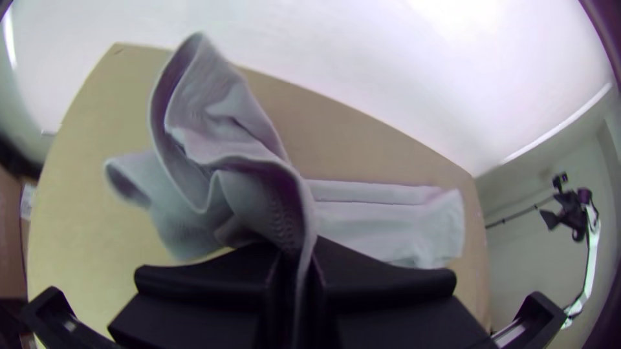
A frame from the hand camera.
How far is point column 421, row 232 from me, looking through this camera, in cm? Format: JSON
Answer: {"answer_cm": 36.3}
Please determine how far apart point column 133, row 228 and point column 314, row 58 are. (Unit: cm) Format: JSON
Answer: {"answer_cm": 36.6}
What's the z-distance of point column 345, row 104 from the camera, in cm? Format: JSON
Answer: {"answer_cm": 41.8}
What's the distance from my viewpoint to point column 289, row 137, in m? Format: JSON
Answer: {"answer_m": 0.315}
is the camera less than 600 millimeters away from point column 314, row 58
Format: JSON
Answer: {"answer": true}
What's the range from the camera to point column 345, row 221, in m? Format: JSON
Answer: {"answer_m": 0.296}
